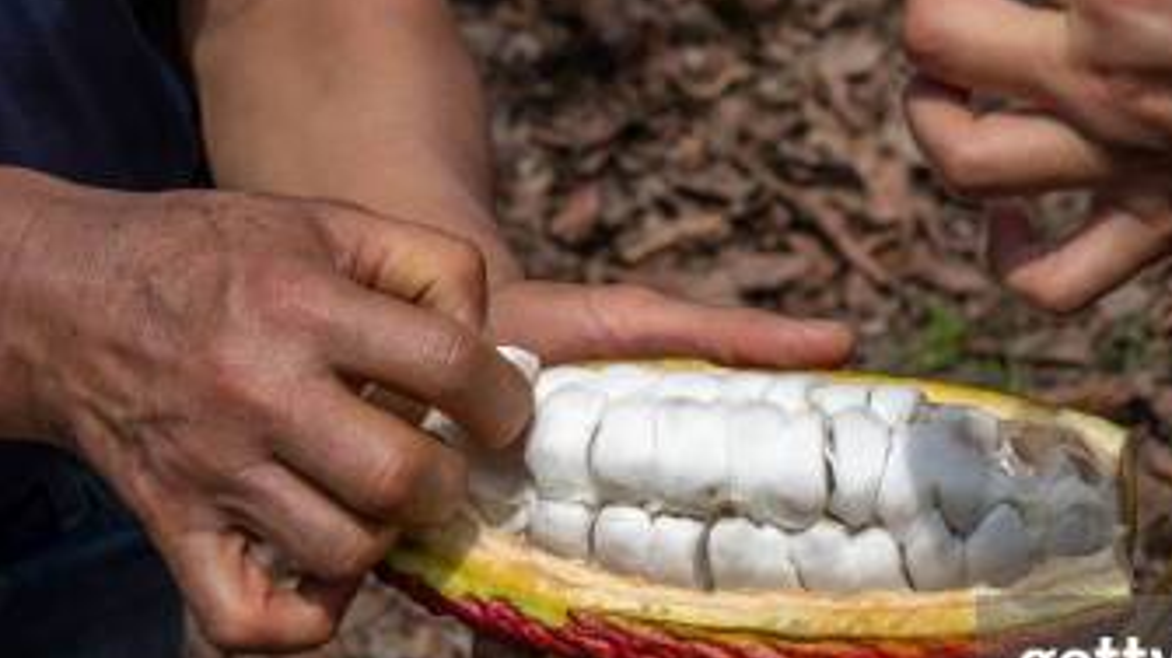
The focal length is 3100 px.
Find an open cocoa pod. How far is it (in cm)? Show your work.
Pixel: (781, 530)
Endpoints: (390, 558), (1124, 523)
Size in pixels = sqrt((1124 - 390)^2 + (558 - 523)^2) = 735 px
Physical size ≈ 19.2 cm
Depth = focal length * physical size / size in pixels = 3100 * 19.2 / 735 = 81.0 cm
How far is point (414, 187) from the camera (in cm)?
84.0
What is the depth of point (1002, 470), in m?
0.811
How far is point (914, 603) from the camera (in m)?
0.803
